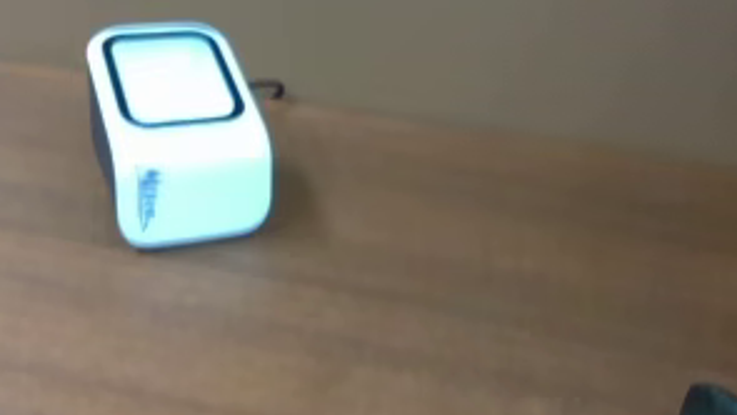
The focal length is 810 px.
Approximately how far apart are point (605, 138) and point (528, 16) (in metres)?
0.115

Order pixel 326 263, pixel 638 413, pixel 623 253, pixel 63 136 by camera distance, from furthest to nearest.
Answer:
1. pixel 63 136
2. pixel 623 253
3. pixel 326 263
4. pixel 638 413

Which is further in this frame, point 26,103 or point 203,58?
point 26,103

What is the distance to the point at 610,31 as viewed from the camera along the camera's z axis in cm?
59.3

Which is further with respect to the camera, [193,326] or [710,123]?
[710,123]

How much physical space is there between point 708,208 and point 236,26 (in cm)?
36.1

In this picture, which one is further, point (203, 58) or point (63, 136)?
point (63, 136)

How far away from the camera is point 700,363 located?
0.429m

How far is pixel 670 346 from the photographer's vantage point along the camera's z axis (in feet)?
1.434

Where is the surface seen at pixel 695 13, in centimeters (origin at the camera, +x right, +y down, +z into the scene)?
(22.7, -13.7, 58.1)

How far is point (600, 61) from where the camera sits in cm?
60.4

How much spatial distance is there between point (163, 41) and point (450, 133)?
23.9cm

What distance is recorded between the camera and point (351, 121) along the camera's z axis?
620 millimetres

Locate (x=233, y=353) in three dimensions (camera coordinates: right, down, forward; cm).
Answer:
(-6.4, 6.8, 38.5)

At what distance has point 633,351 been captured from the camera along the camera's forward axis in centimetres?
42.8

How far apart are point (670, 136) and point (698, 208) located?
0.265 ft

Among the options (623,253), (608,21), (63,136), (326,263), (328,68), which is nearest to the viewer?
(326,263)

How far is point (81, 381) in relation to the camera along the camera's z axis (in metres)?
0.354

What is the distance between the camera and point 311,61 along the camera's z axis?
0.624 meters

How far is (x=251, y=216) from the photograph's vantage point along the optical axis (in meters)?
0.465

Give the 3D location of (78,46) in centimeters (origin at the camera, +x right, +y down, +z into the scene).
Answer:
(-23.8, -13.2, 63.5)

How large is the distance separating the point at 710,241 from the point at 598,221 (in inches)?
2.68
